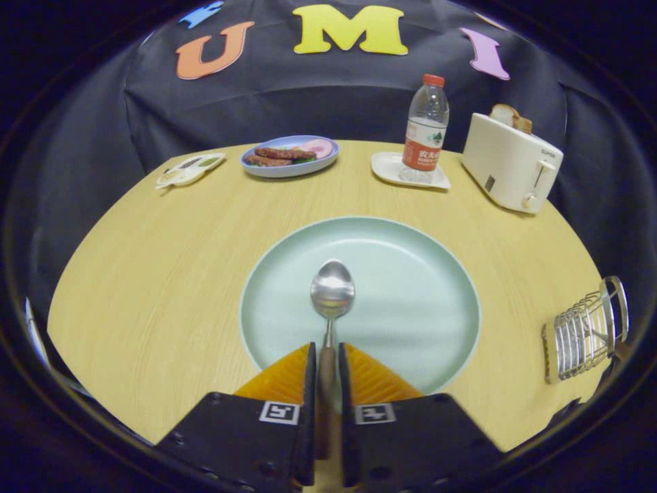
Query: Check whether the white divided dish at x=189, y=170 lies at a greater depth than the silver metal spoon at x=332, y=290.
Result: Yes.
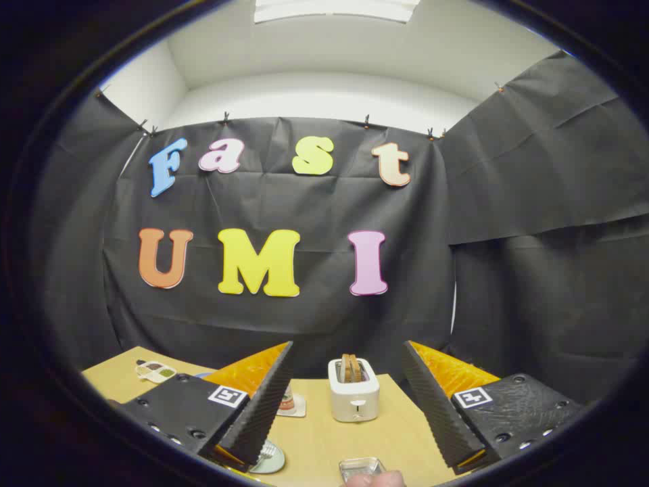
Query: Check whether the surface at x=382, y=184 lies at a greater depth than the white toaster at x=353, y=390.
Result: Yes.
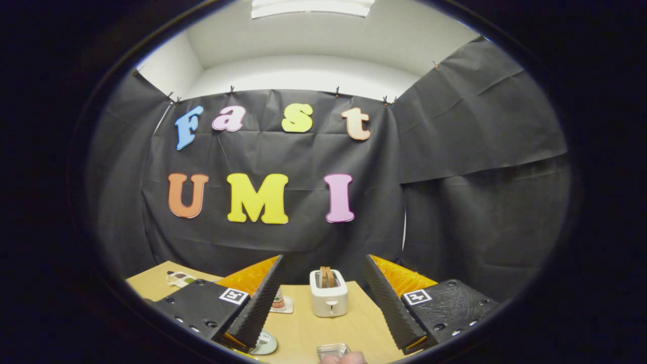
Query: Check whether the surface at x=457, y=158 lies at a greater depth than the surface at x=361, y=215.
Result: No.
